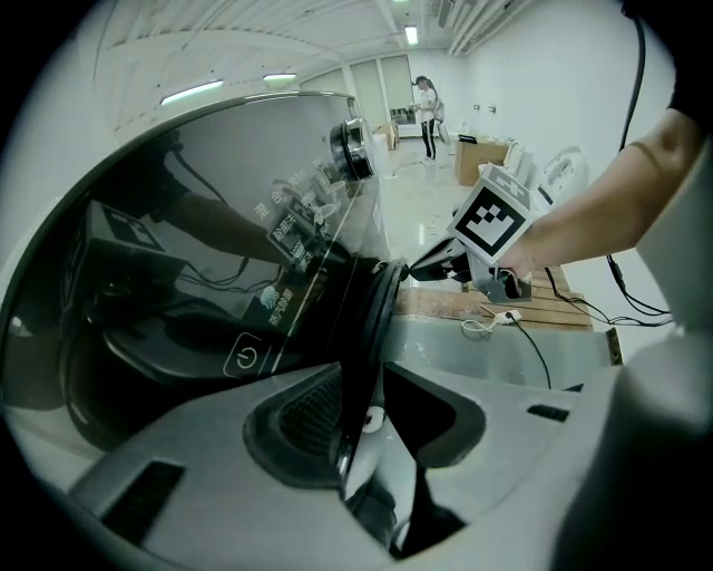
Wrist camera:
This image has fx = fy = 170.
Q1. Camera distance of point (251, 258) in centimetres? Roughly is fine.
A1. Somewhere near 6 centimetres.

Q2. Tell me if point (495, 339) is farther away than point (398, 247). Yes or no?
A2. no

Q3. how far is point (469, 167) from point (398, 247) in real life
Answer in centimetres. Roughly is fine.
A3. 175 centimetres or so.

